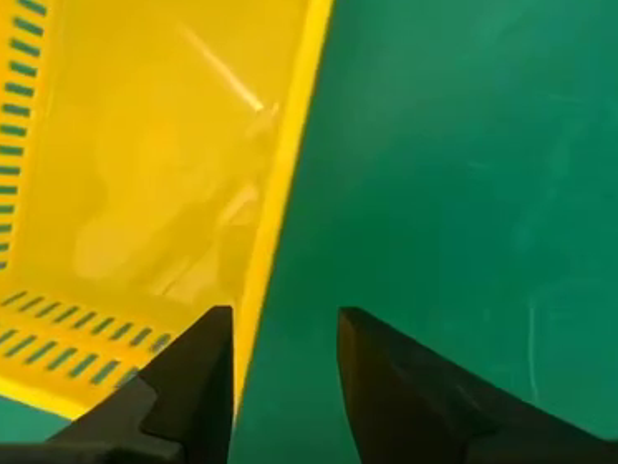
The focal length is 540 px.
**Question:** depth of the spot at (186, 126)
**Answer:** About 18.2 cm.

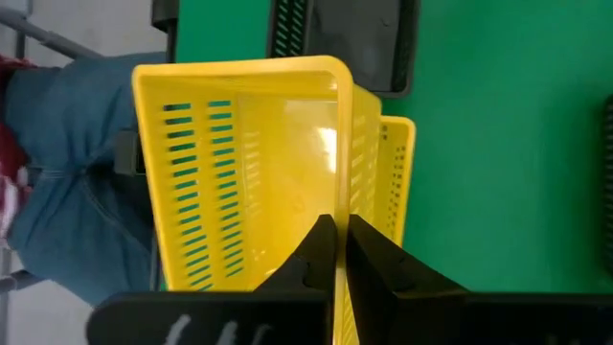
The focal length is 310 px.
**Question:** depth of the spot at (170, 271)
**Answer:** About 16.8 cm.

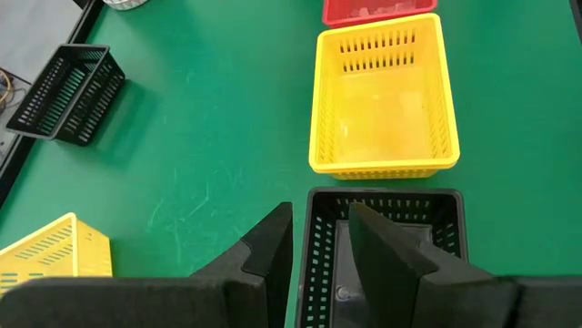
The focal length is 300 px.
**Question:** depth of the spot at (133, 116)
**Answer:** About 42.9 cm.

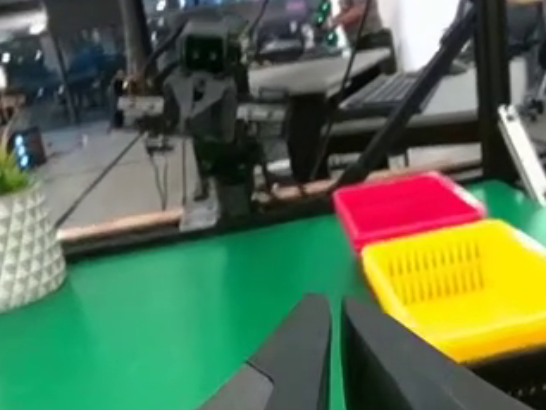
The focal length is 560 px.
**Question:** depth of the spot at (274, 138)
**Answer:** About 60.7 cm.

